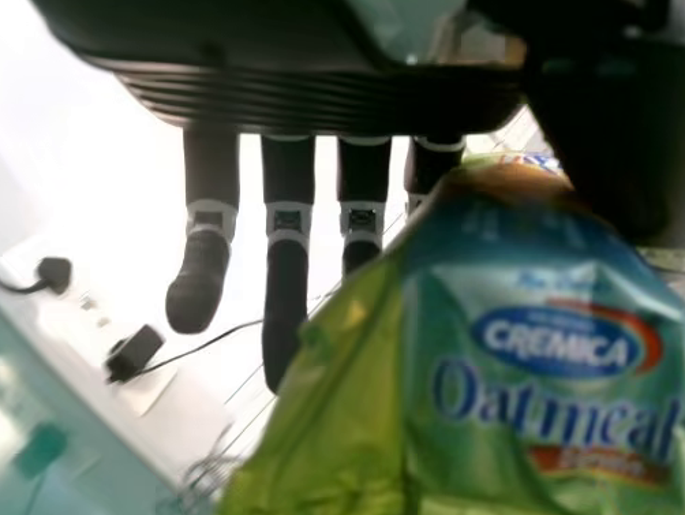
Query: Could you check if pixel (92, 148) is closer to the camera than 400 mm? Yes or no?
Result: no
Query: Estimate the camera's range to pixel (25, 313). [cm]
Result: 41.0
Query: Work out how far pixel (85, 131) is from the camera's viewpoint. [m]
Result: 0.537
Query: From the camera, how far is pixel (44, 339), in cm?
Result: 41.3
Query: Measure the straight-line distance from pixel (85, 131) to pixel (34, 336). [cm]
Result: 24.5
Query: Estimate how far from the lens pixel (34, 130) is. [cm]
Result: 51.7
